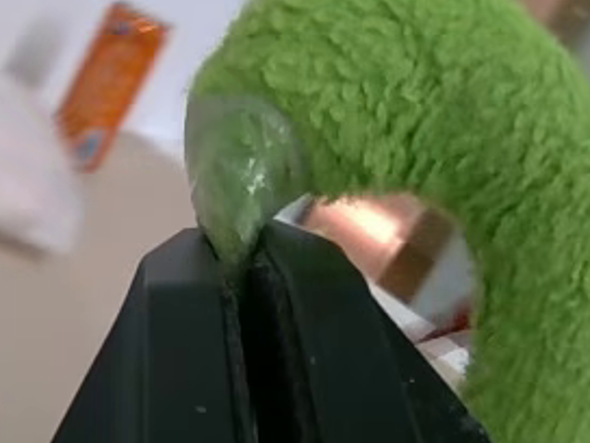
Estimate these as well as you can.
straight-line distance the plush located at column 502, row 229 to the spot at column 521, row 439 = 23 millimeters
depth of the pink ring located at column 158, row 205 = no pink ring in this image
